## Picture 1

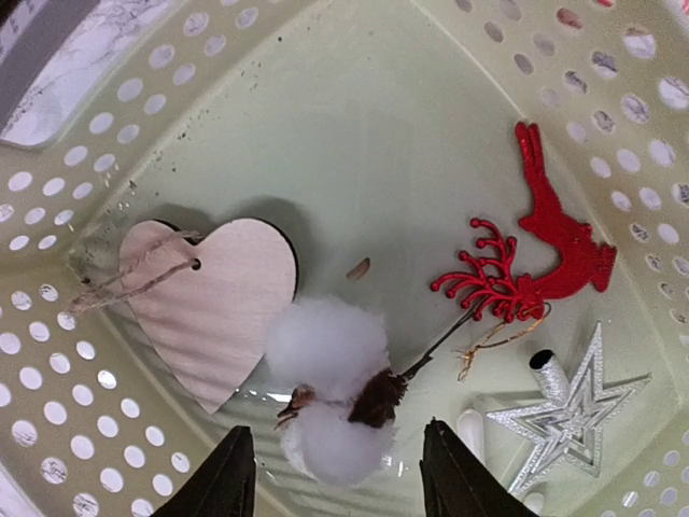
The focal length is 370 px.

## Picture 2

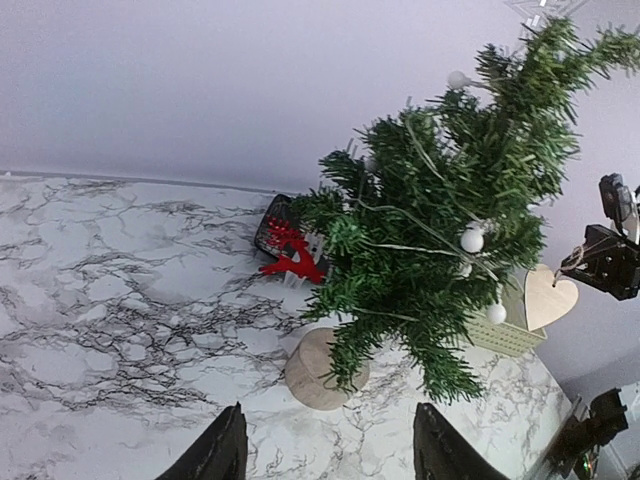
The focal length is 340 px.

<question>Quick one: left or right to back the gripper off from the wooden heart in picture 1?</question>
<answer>right</answer>
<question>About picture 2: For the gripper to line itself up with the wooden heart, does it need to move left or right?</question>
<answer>right</answer>
